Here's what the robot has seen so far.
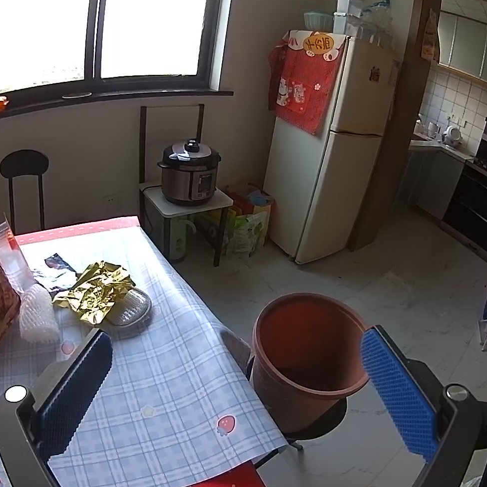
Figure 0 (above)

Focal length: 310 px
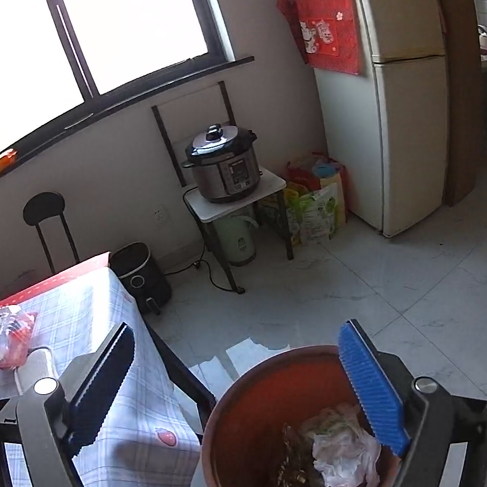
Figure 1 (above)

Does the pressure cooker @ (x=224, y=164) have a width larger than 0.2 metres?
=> Yes
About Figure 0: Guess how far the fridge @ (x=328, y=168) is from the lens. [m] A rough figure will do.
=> Roughly 1.52 metres
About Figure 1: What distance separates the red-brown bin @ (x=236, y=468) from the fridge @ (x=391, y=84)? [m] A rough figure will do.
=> Roughly 1.24 metres
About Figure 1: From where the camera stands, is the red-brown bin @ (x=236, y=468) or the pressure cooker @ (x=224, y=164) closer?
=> The red-brown bin
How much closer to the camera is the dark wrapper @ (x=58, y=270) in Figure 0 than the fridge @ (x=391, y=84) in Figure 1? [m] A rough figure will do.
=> 0.40 metres
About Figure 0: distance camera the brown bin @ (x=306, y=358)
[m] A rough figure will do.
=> Roughly 0.70 metres
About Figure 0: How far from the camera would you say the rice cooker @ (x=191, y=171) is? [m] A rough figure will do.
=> Roughly 1.34 metres
